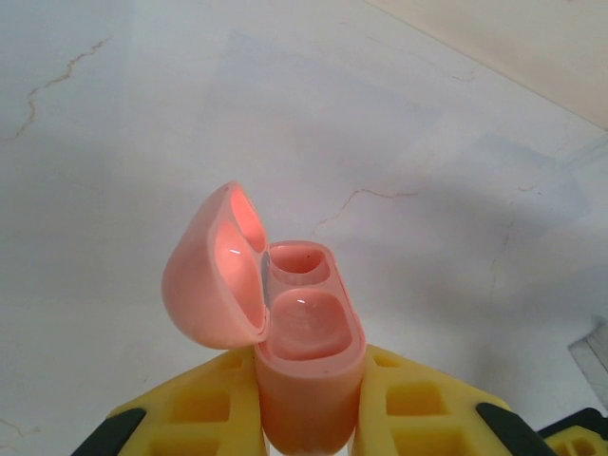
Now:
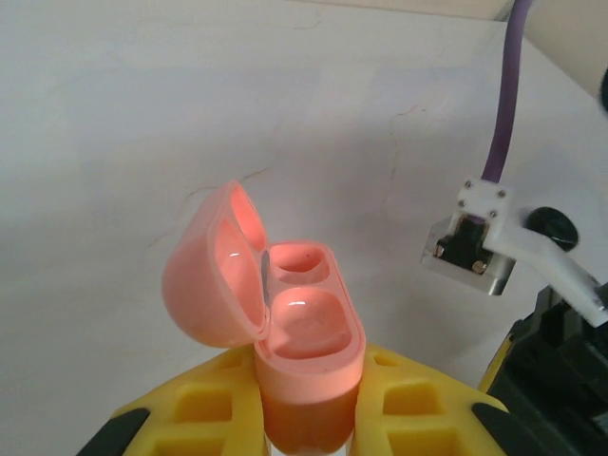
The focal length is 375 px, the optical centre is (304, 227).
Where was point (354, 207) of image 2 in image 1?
[472, 256]
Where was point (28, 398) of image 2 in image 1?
hidden
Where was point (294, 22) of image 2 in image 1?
[453, 70]
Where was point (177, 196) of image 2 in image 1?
[346, 187]
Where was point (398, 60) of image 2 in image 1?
[527, 139]
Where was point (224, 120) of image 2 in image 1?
[389, 137]
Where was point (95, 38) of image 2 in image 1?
[306, 24]
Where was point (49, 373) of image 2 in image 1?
hidden
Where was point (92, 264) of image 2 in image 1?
[279, 218]
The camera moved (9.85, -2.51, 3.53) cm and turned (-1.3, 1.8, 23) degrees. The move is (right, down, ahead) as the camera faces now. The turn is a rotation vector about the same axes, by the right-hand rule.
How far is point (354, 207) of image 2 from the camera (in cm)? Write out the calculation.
Match in image 1: (472, 256)
Lens distortion: small
With the camera's turn undone = (472, 256) rotated by (1.3, -1.8, -23) degrees = (455, 183)
Parallax in x = 455 - 354 = 101 px
Pixels from centre = 455 - 304 = 151 px
Depth = (focal length * move right - pixels from centre * move ahead) / parallax = (375 * 9.85 - 151 * 3.53) / 101 = (3693.75 - 533.03) / 101 = 3160.72 / 101 = 31.3 cm
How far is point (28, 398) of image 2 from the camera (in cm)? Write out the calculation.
Match in image 1: hidden, so can't triangulate
Estimated depth: about 17.5 cm
